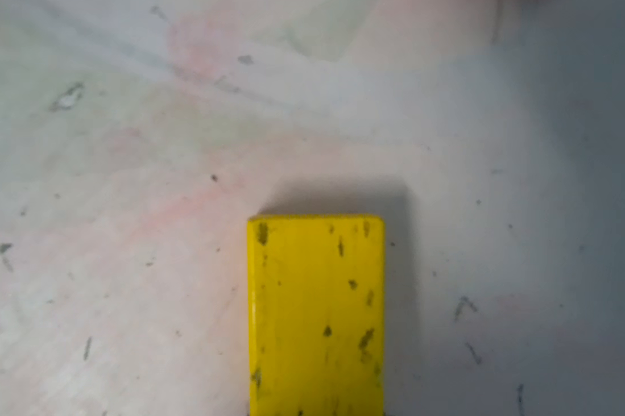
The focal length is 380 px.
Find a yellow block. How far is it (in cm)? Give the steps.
Pixel: (318, 337)
Edges: (250, 380), (383, 380)
Span in pixels = 383 - 250 = 133 px
Physical span ~ 2.9 cm
Depth = focal length * physical span / span in pixels = 380 * 2.9 / 133 = 8.3 cm
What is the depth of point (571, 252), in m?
0.10
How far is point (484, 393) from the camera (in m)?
0.10
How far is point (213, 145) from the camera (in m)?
0.09
